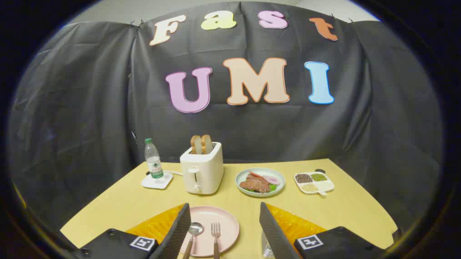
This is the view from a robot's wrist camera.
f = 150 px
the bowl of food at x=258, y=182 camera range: 0.538 meters
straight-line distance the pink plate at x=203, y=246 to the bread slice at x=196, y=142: 0.419 meters
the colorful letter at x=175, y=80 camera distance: 0.797 meters
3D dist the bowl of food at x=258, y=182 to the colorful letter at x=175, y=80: 0.813 meters
